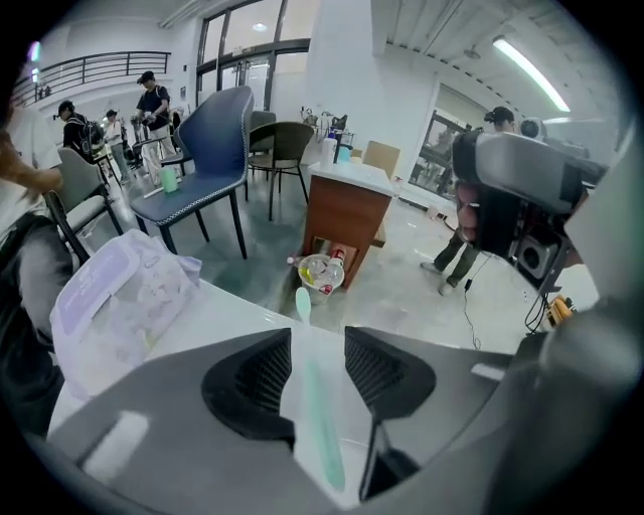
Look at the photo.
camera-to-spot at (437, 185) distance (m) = 2.60
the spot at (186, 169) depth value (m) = 1.23
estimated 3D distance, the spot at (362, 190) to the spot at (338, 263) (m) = 0.41
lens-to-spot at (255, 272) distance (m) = 0.77
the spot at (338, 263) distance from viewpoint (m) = 0.85
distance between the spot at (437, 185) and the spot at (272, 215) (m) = 3.46
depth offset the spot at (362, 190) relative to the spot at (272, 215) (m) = -0.56
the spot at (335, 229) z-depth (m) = 0.85
